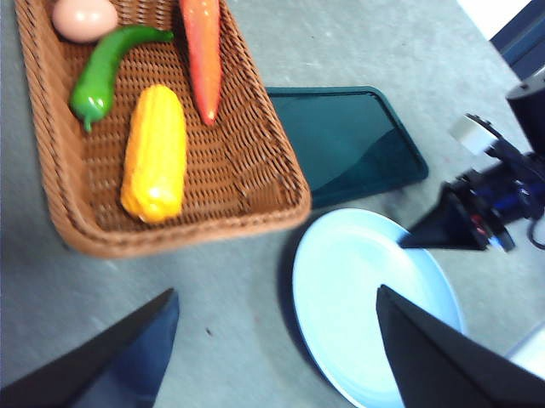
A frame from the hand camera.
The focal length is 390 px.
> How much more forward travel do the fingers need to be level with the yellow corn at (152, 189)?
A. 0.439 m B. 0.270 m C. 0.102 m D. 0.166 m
D
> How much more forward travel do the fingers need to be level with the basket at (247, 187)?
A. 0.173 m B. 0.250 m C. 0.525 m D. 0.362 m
B
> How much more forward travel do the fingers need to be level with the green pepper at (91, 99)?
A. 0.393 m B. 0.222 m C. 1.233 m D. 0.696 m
B
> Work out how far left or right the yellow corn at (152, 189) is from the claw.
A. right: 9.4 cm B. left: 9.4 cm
B
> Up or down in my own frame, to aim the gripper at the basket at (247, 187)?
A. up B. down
B
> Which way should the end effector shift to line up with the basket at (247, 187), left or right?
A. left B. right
A
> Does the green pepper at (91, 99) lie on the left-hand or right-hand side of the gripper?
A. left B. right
A
